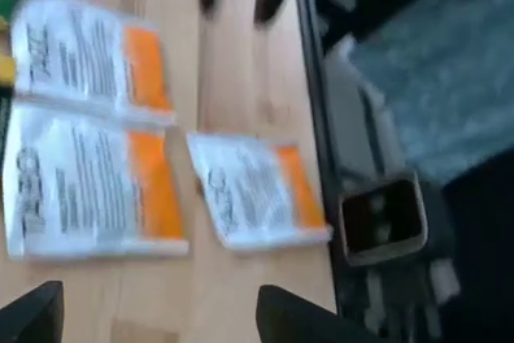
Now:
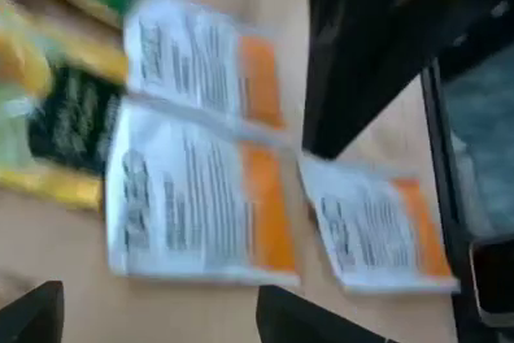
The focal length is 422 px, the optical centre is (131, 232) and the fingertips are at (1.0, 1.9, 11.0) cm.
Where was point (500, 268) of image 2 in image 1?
[361, 216]
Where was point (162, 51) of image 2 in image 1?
[49, 50]
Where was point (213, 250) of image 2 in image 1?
[104, 228]
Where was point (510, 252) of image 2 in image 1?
[367, 203]
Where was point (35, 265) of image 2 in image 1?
out of view
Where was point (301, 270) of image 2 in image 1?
[190, 236]
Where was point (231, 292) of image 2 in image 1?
[123, 262]
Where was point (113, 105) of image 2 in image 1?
[4, 107]
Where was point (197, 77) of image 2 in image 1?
[85, 71]
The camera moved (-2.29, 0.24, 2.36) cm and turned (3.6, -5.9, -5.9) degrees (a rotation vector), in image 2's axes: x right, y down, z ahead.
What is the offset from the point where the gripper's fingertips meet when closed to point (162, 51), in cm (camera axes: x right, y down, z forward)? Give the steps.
Match in image 1: (49, 50)
Lens distortion: small
Corrected for the turn = (49, 50) rotated by (-3.6, 5.9, 5.9) degrees = (112, 78)
Parallax in x = 112 - 162 = -50 px
Pixels from centre = 112 - 131 = -19 px
Depth = (focal length * move right - pixels from centre * move ahead) / parallax = (422 * (-2.29) - (-19) * 2.36) / (-50) = (-966.38 - (-44.84)) / (-50) = -921.54 / (-50) = 18.4 cm
Right of the camera = (x - centre x) * depth / focal length = (162 - 131) * 18.4 / 422 = 1.4 cm
Down from the camera = (y - centre y) * depth / focal length = (51 - 232) * 18.4 / 422 = -7.9 cm
Offset = (right, down, depth) - fingertips = (1.4, -7.9, 18.4) - (1.0, 1.9, 11.0) = (0.4, -9.8, 7.4) cm
If I closed now, would that point be between the fingertips? no
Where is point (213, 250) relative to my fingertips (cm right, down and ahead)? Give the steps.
Match in image 1: (104, 228)
Lens distortion: small
Corrected for the turn = (104, 228) rotated by (-3.6, 5.9, 5.9) degrees = (147, 254)
Parallax in x = 147 - 213 = -66 px
Pixels from centre = 147 - 131 = 16 px
Depth = (focal length * move right - pixels from centre * move ahead) / parallax = (422 * (-2.29) - 16 * 2.36) / (-66) = (-966.38 - 37.76) / (-66) = -1004.14 / (-66) = 15.2 cm
Right of the camera = (x - centre x) * depth / focal length = (213 - 131) * 15.2 / 422 = 3.0 cm
Down from the camera = (y - centre y) * depth / focal length = (250 - 232) * 15.2 / 422 = 0.6 cm
Offset = (right, down, depth) - fingertips = (3.0, 0.6, 15.2) - (1.0, 1.9, 11.0) = (2.0, -1.3, 4.2) cm
If I closed now, would that point be between the fingertips? no
